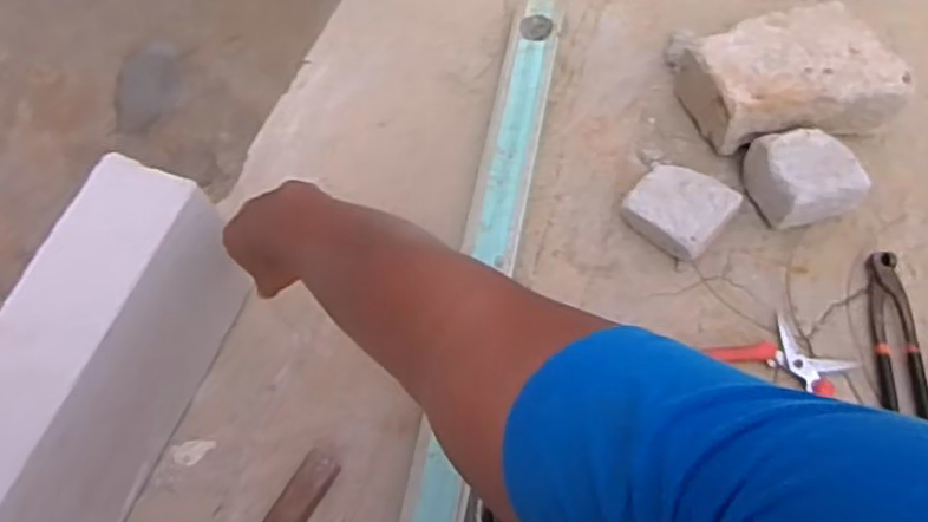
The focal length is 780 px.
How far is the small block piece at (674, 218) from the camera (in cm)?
86.7
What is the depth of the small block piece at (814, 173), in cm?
85.8
